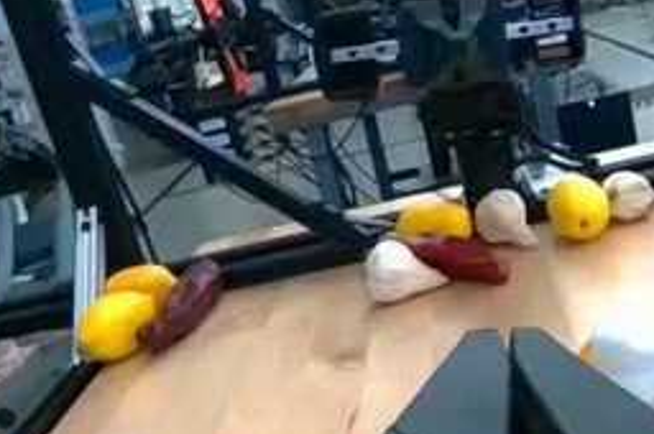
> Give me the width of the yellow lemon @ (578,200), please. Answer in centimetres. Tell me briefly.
5.2 cm, roughly.
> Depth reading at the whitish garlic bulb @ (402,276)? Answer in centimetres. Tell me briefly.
Close to 65.1 cm.
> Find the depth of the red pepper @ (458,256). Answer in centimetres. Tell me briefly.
About 66.6 cm from the camera.
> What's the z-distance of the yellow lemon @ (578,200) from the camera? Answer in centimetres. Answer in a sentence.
It's 68.0 cm away.
